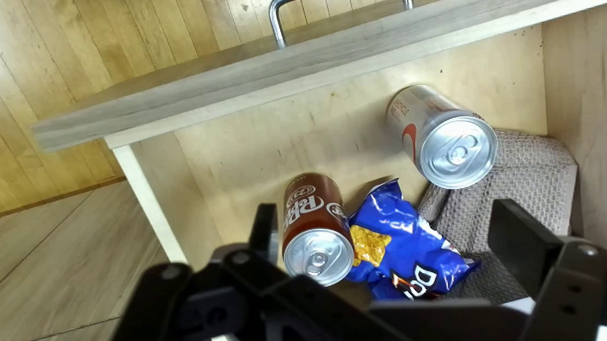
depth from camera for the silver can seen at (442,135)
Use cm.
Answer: Roughly 27.3 centimetres from the viewpoint.
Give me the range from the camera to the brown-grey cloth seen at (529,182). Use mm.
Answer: Roughly 348 millimetres from the viewpoint.
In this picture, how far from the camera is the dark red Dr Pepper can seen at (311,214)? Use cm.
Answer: 30.8 centimetres from the camera.
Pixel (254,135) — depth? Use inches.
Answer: It's about 14.8 inches away.
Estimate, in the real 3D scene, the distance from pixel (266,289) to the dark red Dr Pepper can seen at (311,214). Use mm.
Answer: The distance is about 213 millimetres.
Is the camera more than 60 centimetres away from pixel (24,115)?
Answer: yes
